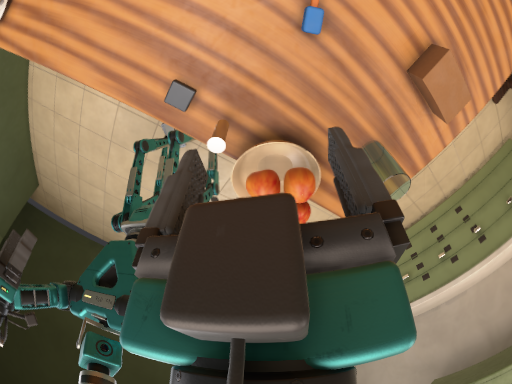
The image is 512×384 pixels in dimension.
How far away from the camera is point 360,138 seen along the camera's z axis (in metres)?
0.403

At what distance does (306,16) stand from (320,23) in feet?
0.076

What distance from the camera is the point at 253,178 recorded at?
37.1 cm

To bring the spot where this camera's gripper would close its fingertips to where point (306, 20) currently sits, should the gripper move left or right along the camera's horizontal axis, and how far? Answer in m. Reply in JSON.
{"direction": "right", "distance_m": 0.068}

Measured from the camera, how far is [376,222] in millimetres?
67

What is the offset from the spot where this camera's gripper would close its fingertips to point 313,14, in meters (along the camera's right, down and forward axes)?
(0.078, -0.229, 0.075)

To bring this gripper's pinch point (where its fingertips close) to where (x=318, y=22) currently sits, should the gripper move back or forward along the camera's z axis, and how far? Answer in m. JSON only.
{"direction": "forward", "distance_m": 0.083}

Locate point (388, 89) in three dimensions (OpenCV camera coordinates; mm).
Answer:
(251, -194, 323)

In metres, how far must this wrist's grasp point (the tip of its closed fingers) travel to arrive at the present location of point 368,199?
0.087

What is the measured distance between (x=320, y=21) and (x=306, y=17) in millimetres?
22

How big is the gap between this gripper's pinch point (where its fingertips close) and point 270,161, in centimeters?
29.1

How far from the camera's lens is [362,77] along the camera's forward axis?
31.5cm

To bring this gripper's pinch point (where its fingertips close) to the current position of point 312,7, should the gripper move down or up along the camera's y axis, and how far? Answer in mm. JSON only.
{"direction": "up", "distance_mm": 238}

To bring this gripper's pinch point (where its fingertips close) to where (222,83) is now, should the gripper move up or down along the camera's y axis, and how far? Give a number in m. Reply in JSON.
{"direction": "up", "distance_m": 0.159}

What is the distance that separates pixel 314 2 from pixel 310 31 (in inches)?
2.06

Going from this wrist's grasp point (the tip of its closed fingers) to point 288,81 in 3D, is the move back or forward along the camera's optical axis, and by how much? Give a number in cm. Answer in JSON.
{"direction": "forward", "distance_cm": 17.8}

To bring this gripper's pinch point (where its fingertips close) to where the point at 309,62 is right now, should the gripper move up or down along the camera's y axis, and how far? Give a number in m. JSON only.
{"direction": "up", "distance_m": 0.187}

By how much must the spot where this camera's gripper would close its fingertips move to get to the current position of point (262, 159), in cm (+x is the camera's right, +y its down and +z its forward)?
(0.8, -3.8, 28.5)

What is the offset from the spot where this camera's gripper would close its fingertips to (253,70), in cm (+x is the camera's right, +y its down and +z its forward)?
(-1.0, -17.4, 16.6)

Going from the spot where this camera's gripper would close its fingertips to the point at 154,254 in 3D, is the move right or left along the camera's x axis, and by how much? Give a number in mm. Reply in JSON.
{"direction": "left", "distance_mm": 45}
